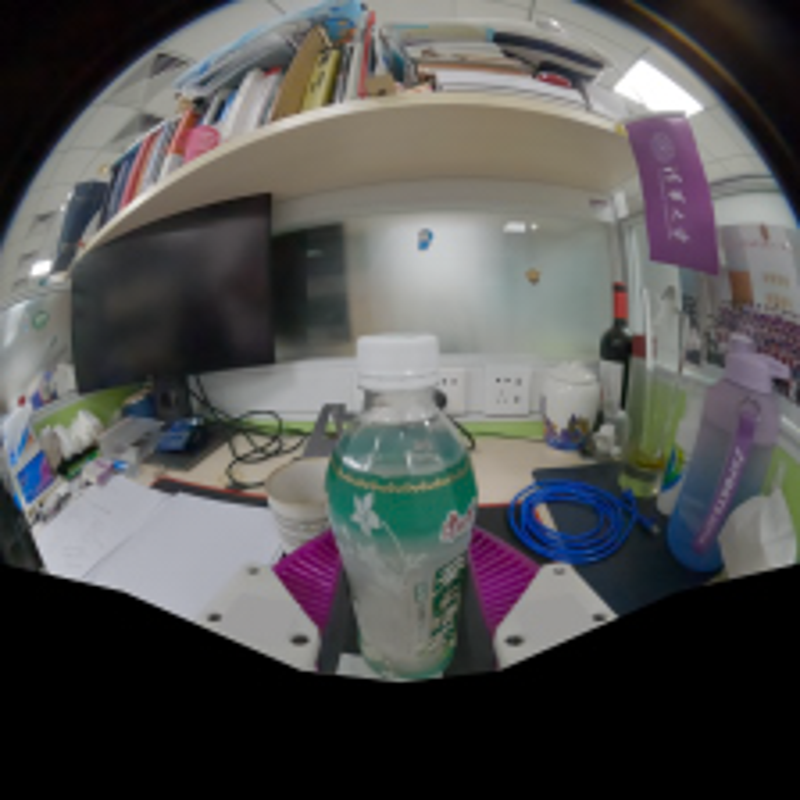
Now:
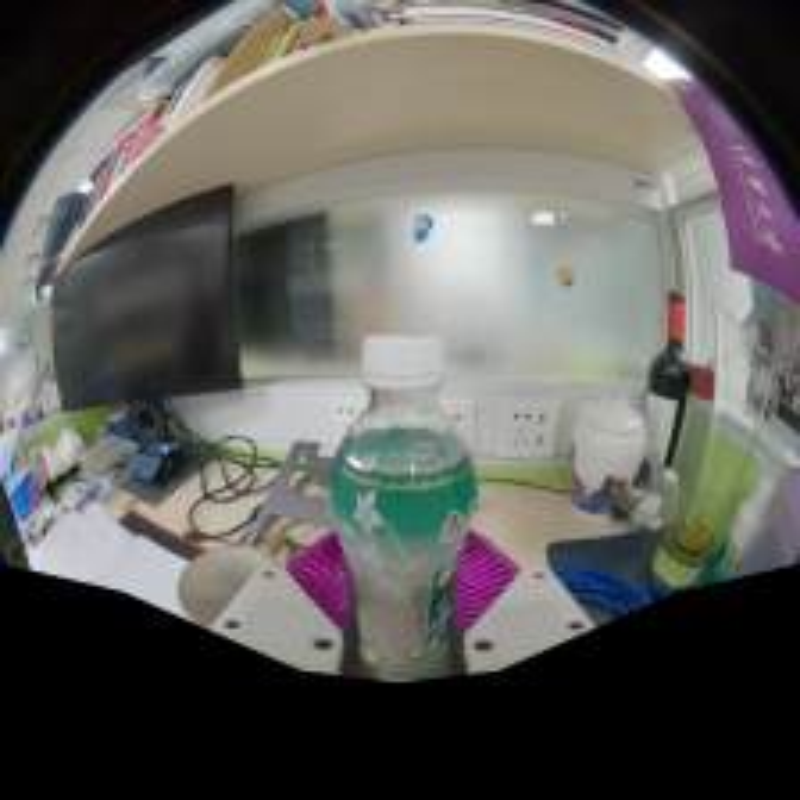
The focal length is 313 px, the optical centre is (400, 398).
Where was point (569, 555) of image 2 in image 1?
[549, 477]
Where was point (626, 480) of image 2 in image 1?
[587, 420]
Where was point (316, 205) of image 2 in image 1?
[338, 217]
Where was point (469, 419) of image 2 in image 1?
[462, 383]
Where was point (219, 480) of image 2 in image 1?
[248, 446]
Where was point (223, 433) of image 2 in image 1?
[247, 409]
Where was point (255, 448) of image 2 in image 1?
[279, 419]
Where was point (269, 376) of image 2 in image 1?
[296, 355]
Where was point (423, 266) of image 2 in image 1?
[425, 269]
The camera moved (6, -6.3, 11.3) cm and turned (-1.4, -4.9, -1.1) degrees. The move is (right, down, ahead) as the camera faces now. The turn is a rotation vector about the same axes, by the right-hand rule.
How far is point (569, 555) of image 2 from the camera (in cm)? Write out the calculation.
Match in image 1: (549, 477)
Lens distortion: too large to triangulate
Estimated depth ≈ 26.8 cm
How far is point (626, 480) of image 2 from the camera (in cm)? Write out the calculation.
Match in image 1: (587, 420)
Lens distortion: too large to triangulate
Estimated depth ≈ 27.4 cm
